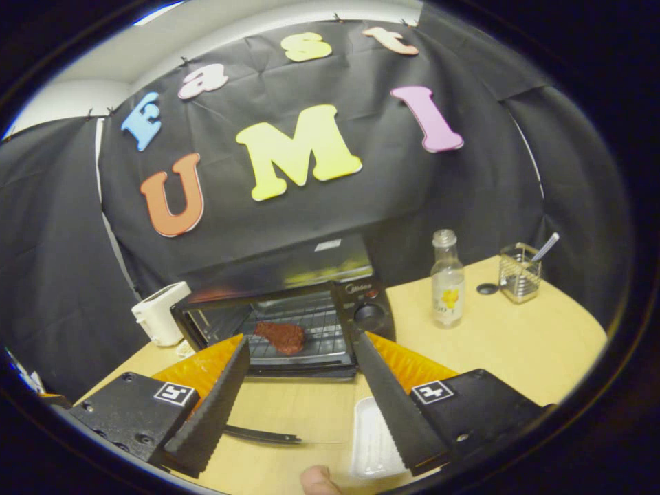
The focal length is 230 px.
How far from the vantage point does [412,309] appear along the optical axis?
470mm

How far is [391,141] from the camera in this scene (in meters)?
0.60

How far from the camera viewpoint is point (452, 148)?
58.4 centimetres

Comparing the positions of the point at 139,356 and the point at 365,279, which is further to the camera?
the point at 139,356

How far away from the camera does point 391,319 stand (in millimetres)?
274

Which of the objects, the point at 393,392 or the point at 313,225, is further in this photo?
the point at 313,225

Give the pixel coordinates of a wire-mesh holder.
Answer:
(518, 273)

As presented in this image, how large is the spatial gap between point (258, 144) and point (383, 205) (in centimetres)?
45.4

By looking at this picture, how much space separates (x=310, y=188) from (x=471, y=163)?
571 mm

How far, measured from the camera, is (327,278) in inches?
10.93

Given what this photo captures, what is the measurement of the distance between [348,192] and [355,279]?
0.46 meters

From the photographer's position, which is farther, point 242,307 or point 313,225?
point 313,225

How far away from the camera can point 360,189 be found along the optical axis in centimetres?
64.5

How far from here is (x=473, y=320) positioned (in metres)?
0.35

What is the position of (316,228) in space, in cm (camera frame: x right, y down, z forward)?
(-4.0, -6.6, 67.5)

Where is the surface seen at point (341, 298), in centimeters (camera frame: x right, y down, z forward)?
(1.5, 7.1, 26.5)

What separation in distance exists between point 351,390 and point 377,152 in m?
0.68

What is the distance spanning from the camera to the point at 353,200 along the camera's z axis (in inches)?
25.75
